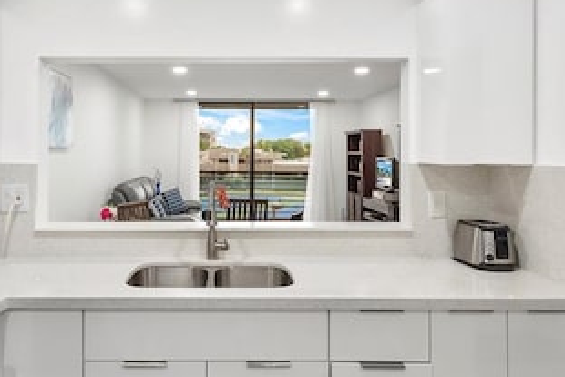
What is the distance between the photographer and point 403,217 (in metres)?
2.65

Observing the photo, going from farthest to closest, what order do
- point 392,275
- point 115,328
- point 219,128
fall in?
point 219,128 → point 392,275 → point 115,328

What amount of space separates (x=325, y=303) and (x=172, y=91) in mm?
6214

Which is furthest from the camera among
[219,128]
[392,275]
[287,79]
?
[219,128]

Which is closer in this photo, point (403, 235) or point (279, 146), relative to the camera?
point (403, 235)

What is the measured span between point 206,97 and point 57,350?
6.61 metres

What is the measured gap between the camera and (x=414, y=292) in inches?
78.7

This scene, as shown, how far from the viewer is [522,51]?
2.23 meters

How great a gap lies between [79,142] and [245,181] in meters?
3.93

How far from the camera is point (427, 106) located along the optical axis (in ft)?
8.01

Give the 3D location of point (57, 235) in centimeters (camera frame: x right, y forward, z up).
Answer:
(-106, 245, -22)

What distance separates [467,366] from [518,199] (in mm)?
825

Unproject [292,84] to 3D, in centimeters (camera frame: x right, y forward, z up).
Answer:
(11, 699, 137)

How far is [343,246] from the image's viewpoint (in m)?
2.61

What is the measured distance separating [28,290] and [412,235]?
5.57 ft

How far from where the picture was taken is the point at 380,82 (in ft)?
22.3

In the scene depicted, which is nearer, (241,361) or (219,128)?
(241,361)

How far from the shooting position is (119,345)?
6.05ft

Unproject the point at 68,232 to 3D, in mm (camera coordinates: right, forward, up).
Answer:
(-1010, 2456, -202)

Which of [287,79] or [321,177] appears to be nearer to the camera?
[287,79]

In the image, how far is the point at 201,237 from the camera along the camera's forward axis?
8.37ft

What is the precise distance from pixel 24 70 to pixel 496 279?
2.22 m

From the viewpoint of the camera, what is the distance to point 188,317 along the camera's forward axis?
1.86 meters
